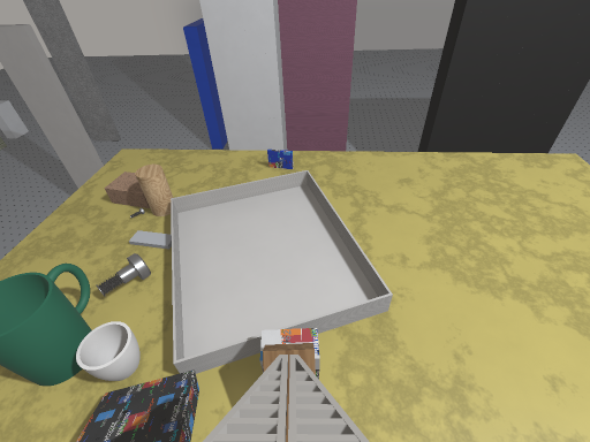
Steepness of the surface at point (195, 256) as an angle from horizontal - 0°
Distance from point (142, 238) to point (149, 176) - 10.0cm
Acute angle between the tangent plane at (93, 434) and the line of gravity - 59°
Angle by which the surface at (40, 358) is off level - 88°
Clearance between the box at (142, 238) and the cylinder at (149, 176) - 4.6cm
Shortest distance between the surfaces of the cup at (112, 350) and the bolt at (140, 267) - 7.5cm
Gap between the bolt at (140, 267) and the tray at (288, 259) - 3.4cm
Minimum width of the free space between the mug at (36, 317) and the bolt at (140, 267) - 0.8cm
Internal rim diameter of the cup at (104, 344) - 4.5cm
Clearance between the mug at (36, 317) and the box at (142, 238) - 10.8cm
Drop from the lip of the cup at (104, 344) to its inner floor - 4.6cm
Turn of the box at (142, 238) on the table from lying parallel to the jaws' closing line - 11°
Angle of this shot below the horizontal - 41°
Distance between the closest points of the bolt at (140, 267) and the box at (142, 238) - 4.0cm
